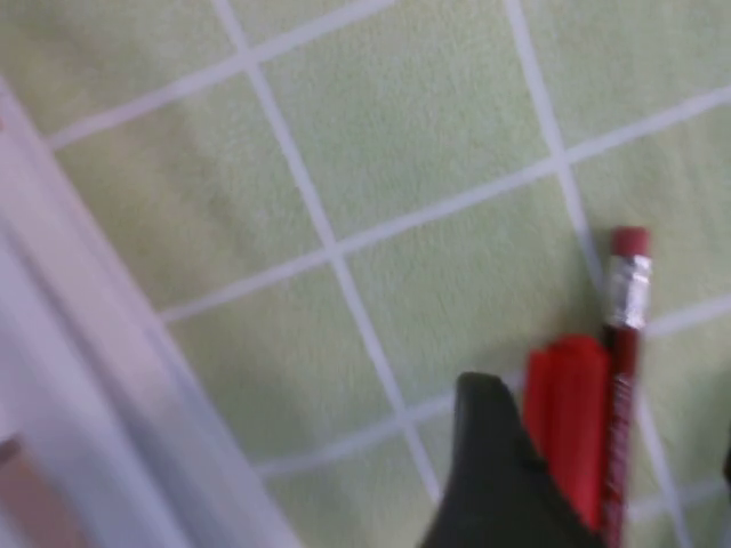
Q1. Depth estimate for point (x=114, y=501), please. Tell me briefly.
A1. Looking through the camera, point (x=114, y=501) is about 4.8 inches away.

Q2. distance from camera to point (x=451, y=381)? Tell me briefly.
A2. The camera's distance to point (x=451, y=381) comes out to 5.7 inches.

Q3. What's the camera depth reading for point (x=673, y=425)? Answer in a sentence.
A3. The estimated depth of point (x=673, y=425) from the camera is 5.9 inches.

Q4. At what distance from the camera does point (x=538, y=200) appear? Tell me briefly.
A4. Point (x=538, y=200) sits 5.4 inches from the camera.

Q5. camera to point (x=715, y=276) distance pls
Tell me briefly.
A5. The photo places point (x=715, y=276) at a depth of 5.5 inches.

Q6. What is the distance between point (x=647, y=155) and point (x=673, y=425), measured point to point? Answer in a sentence.
A6. The direct distance between point (x=647, y=155) and point (x=673, y=425) works out to 2.3 inches.

Q7. Where along the depth axis is point (x=647, y=155), counting from the camera? Tell me briefly.
A7. The camera sees point (x=647, y=155) at a depth of 5.3 inches.

